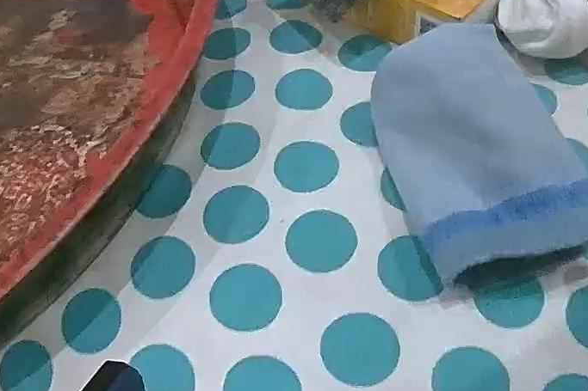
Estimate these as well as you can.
The blue cloth @ (491, 183) would fall on which page of a book spread, left or right, if the image is printed as-is?
A) left
B) right
B) right
If someone looks at this photo as it is, which side, left or right, should they search for the blue cloth @ (491, 183)?
A) right
B) left
A) right
